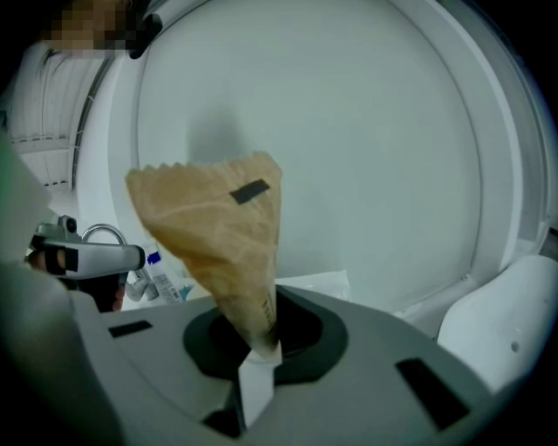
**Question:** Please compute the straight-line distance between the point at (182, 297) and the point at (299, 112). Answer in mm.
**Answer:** ~530 millimeters

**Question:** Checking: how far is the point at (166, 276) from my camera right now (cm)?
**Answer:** ~20.9 centimeters

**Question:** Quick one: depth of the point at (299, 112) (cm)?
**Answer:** ~28.8 centimeters

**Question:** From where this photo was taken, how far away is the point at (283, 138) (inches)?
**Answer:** ~12.3 inches

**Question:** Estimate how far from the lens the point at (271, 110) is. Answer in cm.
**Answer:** ~29.8 centimeters

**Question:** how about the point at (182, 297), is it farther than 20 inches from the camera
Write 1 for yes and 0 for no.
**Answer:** 0

